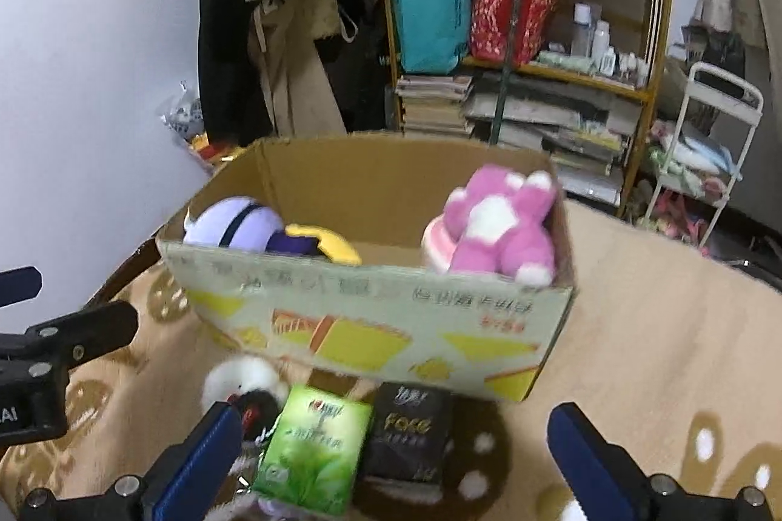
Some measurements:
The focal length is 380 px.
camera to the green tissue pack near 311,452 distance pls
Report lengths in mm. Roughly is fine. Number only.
196

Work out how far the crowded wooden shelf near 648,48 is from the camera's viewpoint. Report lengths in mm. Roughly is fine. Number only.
661

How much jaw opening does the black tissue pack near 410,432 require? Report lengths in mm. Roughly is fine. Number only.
49

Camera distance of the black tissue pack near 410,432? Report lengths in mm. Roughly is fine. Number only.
214

